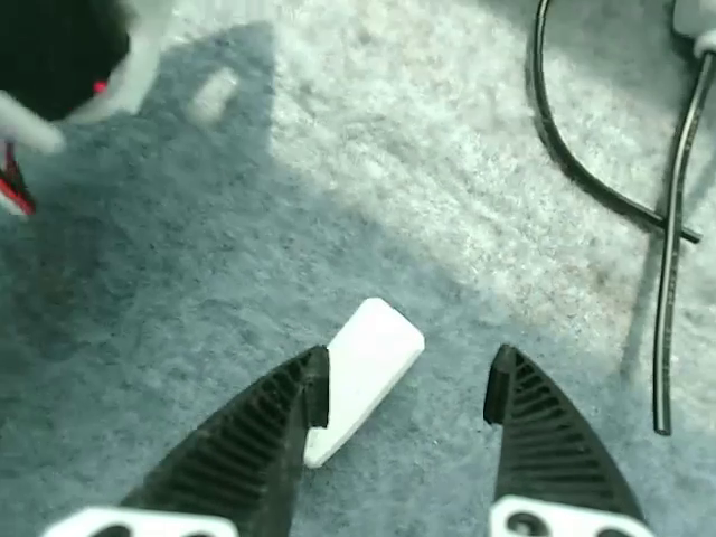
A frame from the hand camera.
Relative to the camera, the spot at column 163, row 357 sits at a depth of 159mm.
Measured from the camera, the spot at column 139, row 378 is 159mm away.
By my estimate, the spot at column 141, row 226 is 161mm from the camera.
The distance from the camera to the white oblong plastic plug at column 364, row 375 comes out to 143mm.
